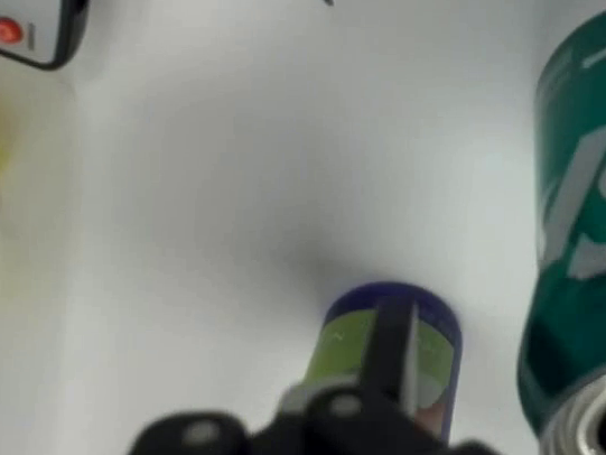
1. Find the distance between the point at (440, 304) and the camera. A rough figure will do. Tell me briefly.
In this image, the depth of the point at (440, 304) is roughly 11 inches.
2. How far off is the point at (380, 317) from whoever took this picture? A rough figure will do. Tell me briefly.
Seen from the camera, the point at (380, 317) lies at a depth of 6 inches.
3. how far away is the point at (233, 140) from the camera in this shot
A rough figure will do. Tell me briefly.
The point at (233, 140) lies at roughly 10 inches from the camera.
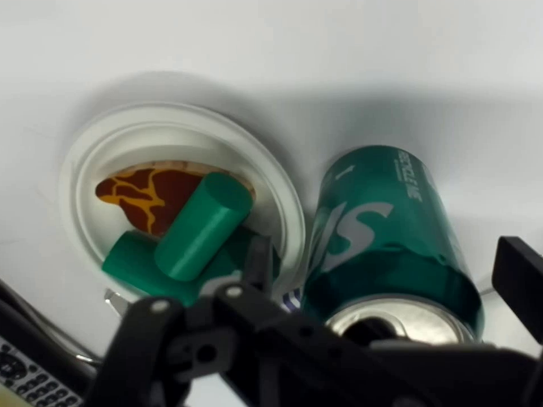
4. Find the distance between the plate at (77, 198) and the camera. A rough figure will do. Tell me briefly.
In this image, the depth of the plate at (77, 198) is roughly 10 inches.
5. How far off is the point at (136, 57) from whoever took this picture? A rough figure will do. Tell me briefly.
Seen from the camera, the point at (136, 57) lies at a depth of 9 inches.
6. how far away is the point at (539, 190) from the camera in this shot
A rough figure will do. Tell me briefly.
The point at (539, 190) lies at roughly 9 inches from the camera.
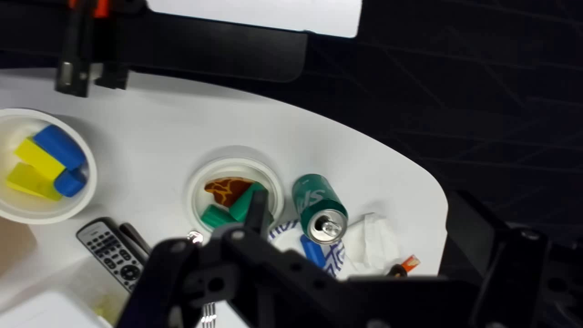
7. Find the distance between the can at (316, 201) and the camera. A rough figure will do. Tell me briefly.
In this image, the depth of the can at (316, 201) is roughly 18 inches.
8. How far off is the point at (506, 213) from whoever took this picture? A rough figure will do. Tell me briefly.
Seen from the camera, the point at (506, 213) lies at a depth of 69 inches.
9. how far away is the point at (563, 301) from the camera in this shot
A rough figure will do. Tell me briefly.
The point at (563, 301) lies at roughly 5 inches from the camera.
